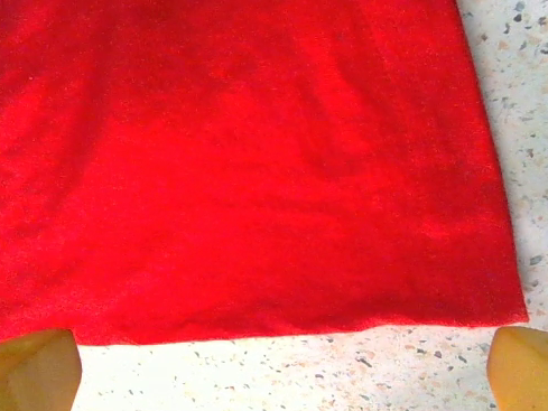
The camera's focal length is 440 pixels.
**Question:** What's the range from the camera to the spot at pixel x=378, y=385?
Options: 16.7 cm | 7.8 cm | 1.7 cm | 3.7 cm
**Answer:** 16.7 cm

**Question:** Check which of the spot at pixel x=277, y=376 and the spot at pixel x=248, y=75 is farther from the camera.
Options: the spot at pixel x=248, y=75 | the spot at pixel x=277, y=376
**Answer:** the spot at pixel x=277, y=376

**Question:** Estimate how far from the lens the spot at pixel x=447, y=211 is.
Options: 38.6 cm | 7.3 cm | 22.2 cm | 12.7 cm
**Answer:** 12.7 cm

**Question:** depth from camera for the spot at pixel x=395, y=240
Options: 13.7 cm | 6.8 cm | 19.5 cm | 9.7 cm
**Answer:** 13.7 cm

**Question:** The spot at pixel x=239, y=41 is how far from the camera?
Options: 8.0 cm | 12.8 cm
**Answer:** 12.8 cm

